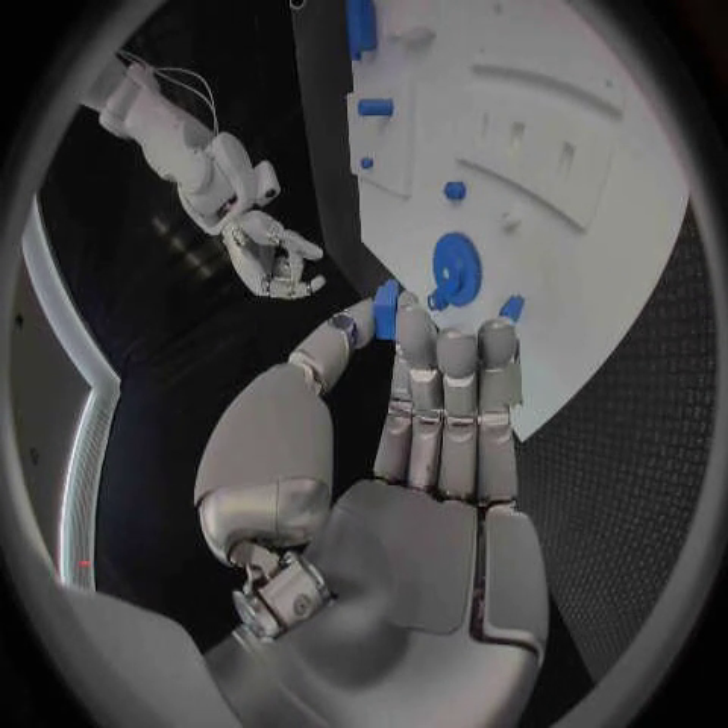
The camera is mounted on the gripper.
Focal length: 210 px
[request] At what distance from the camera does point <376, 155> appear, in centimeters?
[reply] Roughly 21.8 cm
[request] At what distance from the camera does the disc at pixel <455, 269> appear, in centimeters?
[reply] Roughly 18.0 cm
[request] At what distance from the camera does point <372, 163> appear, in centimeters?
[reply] Roughly 22.9 cm
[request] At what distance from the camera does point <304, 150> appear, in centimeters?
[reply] Roughly 48.9 cm
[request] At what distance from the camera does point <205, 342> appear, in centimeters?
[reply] Roughly 104.8 cm
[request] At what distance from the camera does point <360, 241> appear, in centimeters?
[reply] Roughly 42.4 cm
